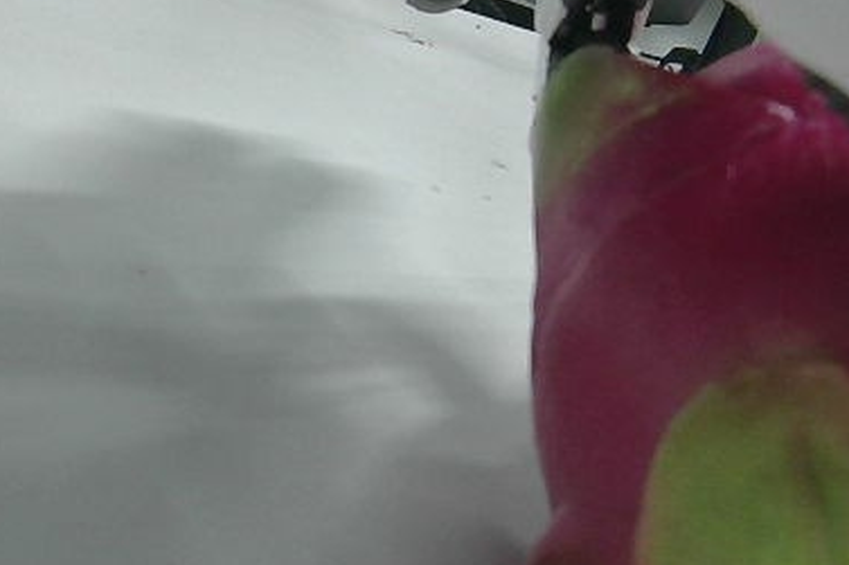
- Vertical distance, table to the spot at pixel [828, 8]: 9.8 cm
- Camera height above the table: 9.8 cm
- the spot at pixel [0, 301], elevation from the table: 0.0 cm
